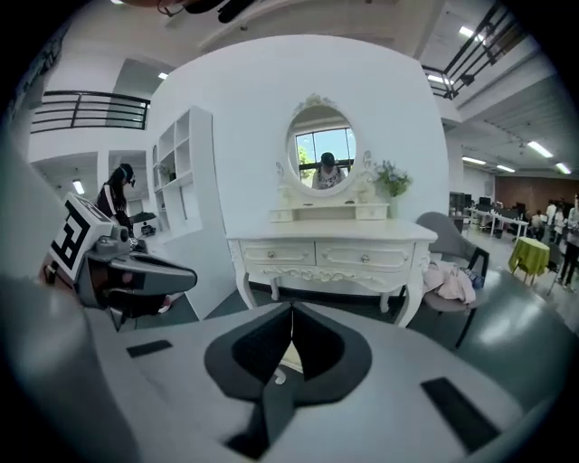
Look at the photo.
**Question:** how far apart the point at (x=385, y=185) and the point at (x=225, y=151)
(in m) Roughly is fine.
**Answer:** About 1.26 meters.

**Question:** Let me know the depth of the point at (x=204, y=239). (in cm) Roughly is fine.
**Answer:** About 108 centimeters.

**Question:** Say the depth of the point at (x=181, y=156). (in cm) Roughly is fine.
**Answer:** About 101 centimeters.

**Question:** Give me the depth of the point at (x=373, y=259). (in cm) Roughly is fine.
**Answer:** About 46 centimeters.

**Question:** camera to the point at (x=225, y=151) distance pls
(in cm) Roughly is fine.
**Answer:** About 104 centimeters.

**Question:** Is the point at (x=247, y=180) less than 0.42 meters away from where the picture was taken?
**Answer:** No.

